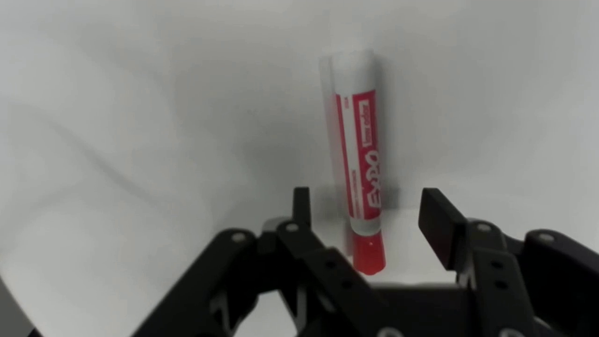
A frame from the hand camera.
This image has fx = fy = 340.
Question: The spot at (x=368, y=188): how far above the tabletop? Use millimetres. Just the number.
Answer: 22

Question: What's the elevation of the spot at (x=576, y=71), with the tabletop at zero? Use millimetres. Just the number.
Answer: 0

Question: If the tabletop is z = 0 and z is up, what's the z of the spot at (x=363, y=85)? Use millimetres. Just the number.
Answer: 16

